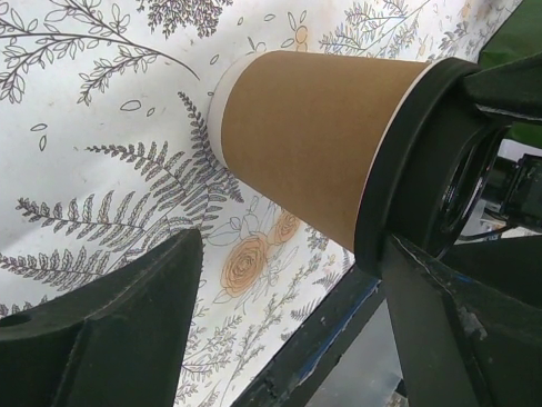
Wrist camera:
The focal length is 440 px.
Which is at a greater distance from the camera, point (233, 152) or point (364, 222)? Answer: point (233, 152)
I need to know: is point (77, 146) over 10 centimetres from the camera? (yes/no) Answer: yes
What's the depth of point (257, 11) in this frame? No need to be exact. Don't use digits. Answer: twenty centimetres
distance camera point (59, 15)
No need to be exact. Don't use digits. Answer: thirteen centimetres
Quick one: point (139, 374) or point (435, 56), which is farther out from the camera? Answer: point (435, 56)
